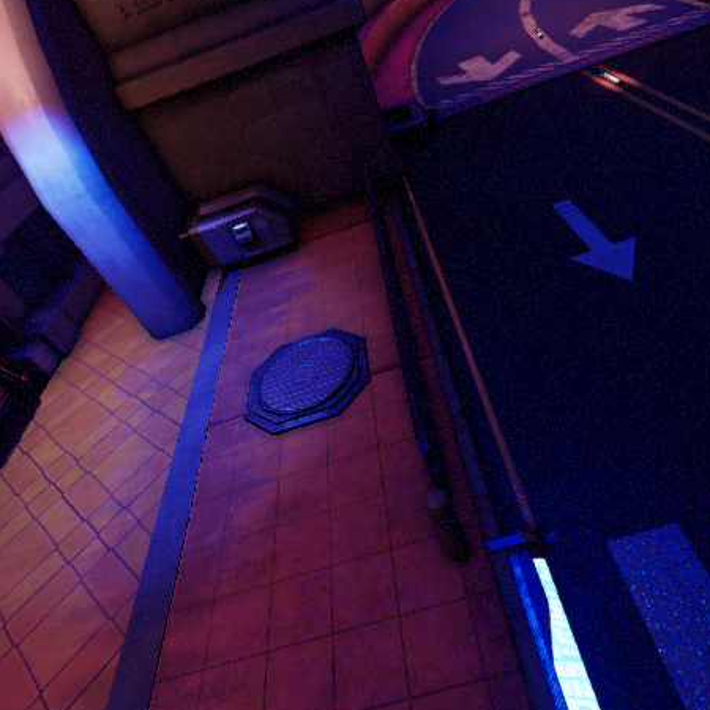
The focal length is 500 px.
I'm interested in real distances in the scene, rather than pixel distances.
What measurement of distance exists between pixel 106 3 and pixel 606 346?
11.3 m

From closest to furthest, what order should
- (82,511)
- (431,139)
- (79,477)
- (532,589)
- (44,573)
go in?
1. (532,589)
2. (44,573)
3. (82,511)
4. (79,477)
5. (431,139)

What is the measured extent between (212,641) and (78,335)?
8669 mm

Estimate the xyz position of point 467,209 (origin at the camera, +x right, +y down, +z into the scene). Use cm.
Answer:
(249, -318, 1068)

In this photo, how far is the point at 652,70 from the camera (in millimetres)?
12652

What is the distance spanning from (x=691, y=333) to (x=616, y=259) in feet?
6.65

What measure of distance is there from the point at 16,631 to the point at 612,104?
601 inches

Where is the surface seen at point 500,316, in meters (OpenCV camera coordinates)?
(2.37, -0.63, 7.88)

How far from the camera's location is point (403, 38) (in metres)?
24.7

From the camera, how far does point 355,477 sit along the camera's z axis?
643 centimetres

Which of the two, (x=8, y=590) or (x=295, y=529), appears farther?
(x=8, y=590)

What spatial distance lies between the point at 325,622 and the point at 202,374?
17.0 feet

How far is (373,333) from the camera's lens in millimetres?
8399

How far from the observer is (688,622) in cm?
422

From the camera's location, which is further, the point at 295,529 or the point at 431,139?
the point at 431,139

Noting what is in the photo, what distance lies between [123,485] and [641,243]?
29.4ft

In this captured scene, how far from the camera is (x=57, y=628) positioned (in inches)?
255

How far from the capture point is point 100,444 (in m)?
8.84

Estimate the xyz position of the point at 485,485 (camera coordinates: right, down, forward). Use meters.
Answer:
(1.51, 1.48, 5.68)

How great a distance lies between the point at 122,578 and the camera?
21.8ft

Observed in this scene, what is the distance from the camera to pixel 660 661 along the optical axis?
162 inches

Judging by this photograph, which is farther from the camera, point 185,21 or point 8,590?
point 185,21

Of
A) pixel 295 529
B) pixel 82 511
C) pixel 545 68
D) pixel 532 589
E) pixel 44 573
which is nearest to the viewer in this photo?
pixel 532 589
